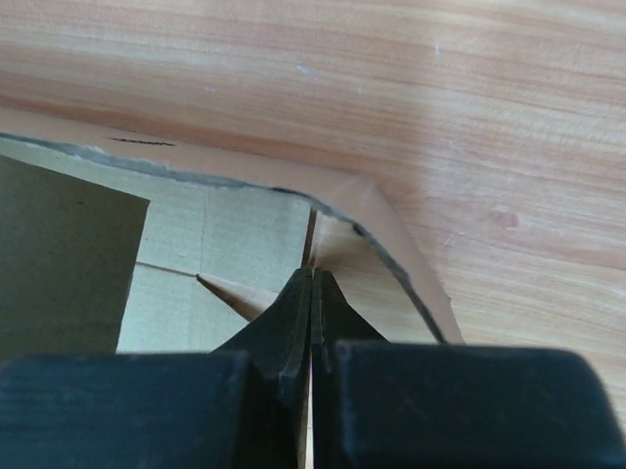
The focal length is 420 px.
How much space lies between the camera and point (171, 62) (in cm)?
14.2

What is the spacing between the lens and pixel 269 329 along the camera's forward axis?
0.091 meters

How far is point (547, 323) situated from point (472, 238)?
0.134 ft

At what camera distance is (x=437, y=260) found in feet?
0.478

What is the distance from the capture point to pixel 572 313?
0.143 metres

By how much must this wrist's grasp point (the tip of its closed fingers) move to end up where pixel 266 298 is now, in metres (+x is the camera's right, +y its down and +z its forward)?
(-0.011, 0.007, 0.012)

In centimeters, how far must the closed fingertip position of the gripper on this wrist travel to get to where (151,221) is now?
6.0

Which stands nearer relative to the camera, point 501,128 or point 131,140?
point 501,128

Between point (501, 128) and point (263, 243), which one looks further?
point (263, 243)

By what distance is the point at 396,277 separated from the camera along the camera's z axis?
15.0 centimetres

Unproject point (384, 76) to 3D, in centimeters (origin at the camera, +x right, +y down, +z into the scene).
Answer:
(2.3, -5.0, 13.1)

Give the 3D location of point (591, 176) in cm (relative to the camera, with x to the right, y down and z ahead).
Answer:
(8.6, -1.8, 13.0)

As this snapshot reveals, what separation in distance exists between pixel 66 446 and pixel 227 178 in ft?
0.394

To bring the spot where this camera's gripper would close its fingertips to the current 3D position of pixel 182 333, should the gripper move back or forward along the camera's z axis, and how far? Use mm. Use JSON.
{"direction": "forward", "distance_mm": 23}

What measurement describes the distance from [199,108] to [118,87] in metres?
0.031

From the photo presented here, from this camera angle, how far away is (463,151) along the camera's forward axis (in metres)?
0.134

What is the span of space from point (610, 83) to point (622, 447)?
12.7 centimetres

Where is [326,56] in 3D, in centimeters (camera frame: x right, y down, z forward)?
(0.4, -5.7, 13.3)

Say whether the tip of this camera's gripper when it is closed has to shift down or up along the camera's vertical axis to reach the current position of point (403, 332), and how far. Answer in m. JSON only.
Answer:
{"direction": "down", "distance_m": 0.019}

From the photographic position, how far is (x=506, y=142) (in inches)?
5.15

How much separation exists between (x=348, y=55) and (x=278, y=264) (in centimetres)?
7.6

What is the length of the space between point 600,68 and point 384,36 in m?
0.063

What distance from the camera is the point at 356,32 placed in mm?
129

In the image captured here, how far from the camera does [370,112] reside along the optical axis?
135 millimetres
